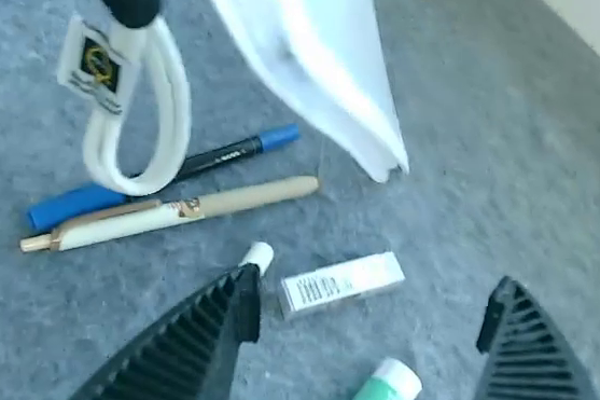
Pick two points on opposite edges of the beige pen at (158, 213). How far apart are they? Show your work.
True size ≈ 13.8 cm
Edge pixels: (21, 244), (316, 178)
Size in the image = √((316 - 21)² + (244 - 178)²) = 302 px
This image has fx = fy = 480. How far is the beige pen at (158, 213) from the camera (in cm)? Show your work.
Depth = focal length × true size / size in the image = 480 × 13.8 / 302 = 21.9 cm
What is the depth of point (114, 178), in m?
0.181
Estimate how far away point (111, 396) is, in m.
0.080
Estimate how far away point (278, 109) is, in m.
0.279
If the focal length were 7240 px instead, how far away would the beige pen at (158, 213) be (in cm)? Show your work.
Depth = focal length × true size / size in the image = 7240 × 13.8 / 302 = 330.8 cm
